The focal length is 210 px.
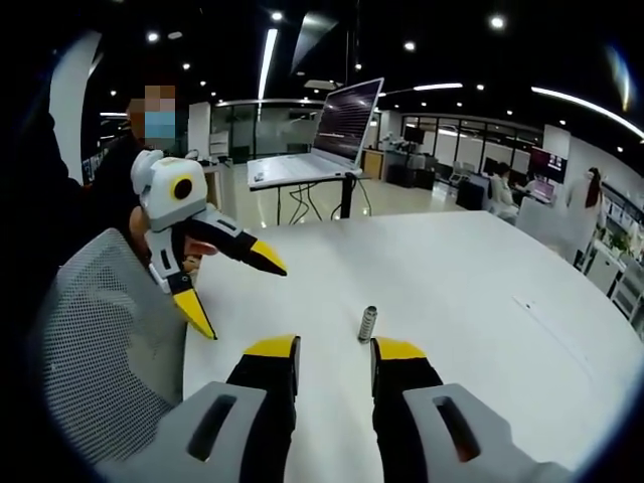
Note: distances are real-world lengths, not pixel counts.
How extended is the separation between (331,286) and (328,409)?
0.667 feet

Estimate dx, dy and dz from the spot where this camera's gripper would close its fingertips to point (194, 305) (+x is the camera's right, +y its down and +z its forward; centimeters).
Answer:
(-11.5, -1.3, 1.8)

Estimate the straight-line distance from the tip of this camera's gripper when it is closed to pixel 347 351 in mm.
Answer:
131

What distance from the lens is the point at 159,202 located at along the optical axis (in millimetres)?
154

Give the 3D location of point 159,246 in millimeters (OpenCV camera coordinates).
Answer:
(-167, 1, 158)

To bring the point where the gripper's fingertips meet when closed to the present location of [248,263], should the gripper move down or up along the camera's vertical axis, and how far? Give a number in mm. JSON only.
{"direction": "up", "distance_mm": 43}

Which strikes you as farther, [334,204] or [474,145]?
[474,145]

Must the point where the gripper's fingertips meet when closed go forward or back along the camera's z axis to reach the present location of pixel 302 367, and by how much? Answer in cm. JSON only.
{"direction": "forward", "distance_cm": 8.7}

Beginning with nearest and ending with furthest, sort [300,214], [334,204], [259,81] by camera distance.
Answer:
[300,214]
[334,204]
[259,81]

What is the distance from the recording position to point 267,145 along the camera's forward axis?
5.435 meters

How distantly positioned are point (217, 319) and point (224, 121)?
6.669 meters

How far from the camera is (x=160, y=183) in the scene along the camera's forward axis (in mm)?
149

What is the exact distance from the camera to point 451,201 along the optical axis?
411.7 cm

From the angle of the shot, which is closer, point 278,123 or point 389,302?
point 389,302

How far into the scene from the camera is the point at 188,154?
179.83 inches

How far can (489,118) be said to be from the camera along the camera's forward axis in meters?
3.714

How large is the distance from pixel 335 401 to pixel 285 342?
5.50 inches

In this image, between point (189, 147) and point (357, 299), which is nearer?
point (357, 299)

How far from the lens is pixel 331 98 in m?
0.611

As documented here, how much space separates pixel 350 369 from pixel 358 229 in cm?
38.6

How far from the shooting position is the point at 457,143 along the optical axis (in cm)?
479.4

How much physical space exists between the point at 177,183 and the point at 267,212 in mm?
2764

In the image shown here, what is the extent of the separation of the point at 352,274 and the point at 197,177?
29.3 cm

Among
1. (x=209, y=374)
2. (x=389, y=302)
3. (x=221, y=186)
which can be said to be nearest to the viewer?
(x=209, y=374)

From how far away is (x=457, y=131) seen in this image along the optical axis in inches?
183.81

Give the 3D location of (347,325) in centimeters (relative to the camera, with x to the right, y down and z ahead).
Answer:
(2.3, 10.8, 27.4)

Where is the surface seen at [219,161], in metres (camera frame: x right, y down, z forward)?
(-1.089, -0.828, 1.777)
